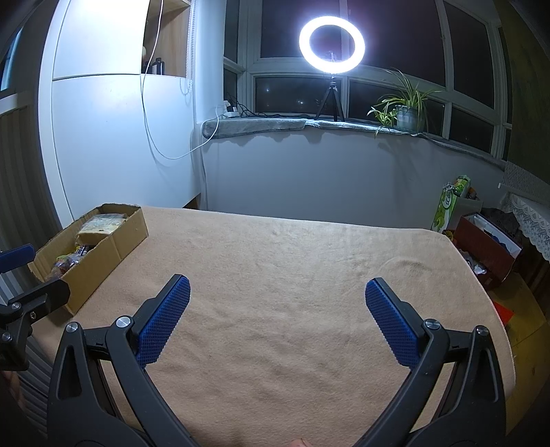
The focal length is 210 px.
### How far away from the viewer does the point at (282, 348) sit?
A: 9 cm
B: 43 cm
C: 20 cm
C

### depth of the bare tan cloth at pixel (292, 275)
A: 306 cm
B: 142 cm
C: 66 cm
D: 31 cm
D

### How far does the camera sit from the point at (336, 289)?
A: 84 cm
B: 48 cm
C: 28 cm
C

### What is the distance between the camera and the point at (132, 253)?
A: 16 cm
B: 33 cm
B

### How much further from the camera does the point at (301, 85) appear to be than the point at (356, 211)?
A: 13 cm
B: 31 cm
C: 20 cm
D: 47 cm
D

